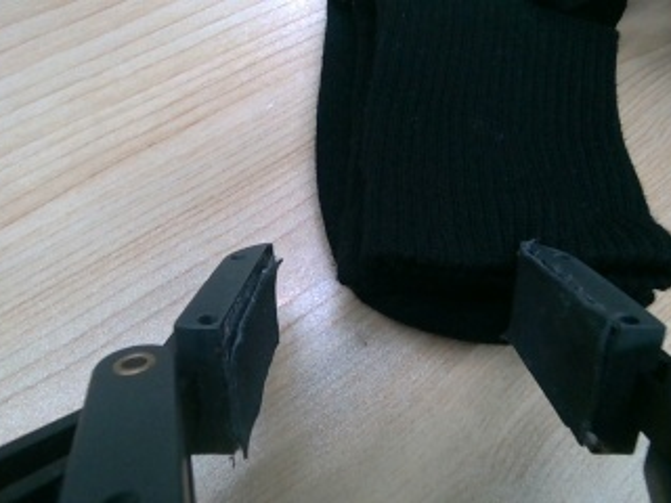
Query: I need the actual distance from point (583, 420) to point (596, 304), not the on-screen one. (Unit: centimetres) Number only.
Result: 1.9
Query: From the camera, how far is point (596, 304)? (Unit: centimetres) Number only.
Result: 7.0
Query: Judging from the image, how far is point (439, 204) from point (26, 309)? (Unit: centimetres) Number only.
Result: 10.8
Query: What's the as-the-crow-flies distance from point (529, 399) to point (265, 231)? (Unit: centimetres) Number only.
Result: 8.3
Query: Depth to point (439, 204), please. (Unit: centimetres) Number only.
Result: 10.6
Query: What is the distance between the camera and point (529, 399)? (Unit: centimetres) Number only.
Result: 11.3
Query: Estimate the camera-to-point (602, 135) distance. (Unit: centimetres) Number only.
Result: 13.0
